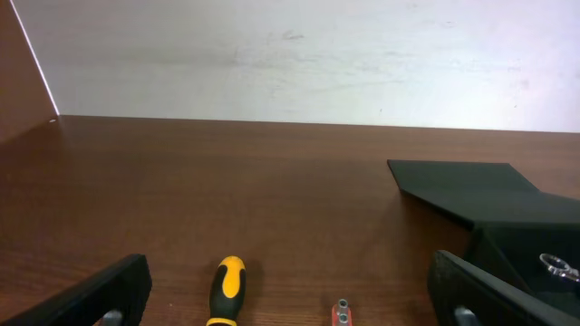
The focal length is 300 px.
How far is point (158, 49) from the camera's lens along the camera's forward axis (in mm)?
566

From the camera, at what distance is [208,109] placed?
2.034ft

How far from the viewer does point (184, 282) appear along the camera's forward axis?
0.285 meters

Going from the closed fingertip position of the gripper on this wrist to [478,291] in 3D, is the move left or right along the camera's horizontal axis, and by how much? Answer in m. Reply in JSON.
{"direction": "right", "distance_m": 0.047}

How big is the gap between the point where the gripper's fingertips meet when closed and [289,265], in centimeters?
22.3

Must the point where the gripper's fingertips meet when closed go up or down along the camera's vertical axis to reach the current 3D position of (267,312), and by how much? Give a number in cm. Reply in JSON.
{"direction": "down", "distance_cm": 9.9}

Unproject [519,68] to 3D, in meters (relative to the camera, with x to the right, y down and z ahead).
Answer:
(0.434, -0.181, 0.552)

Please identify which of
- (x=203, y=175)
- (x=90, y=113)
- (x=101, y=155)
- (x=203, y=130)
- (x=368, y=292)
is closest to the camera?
(x=368, y=292)

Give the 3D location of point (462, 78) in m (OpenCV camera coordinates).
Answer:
(0.332, -0.166, 0.565)

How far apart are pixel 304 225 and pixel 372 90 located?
349 mm

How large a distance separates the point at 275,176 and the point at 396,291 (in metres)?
0.236

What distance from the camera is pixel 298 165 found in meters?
0.479

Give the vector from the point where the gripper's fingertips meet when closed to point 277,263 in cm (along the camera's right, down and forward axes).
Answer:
(-1.3, 7.1, 21.3)

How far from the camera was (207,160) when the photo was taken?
486mm

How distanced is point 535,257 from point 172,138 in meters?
0.548

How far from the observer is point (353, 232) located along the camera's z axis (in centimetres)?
35.0

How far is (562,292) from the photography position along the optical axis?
0.277m

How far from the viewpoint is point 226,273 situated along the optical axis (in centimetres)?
25.9

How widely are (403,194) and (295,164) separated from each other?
0.171m

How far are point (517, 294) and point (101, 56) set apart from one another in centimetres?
71.1

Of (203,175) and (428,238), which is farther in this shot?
(203,175)

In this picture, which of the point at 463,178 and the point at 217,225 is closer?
the point at 217,225

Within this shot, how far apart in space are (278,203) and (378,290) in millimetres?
166

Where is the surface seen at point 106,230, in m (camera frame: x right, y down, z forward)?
(-0.218, 0.079, 0.345)

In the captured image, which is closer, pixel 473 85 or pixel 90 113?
pixel 473 85

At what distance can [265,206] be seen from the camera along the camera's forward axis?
38.9cm

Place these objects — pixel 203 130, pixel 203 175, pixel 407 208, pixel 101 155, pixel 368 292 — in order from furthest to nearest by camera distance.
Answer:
pixel 203 130
pixel 101 155
pixel 203 175
pixel 407 208
pixel 368 292
